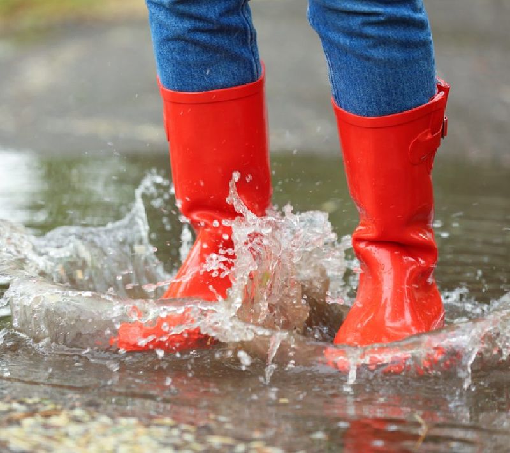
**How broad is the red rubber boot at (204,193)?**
0.12 metres

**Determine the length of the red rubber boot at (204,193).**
0.35 metres

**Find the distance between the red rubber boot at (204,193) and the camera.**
1.71 metres

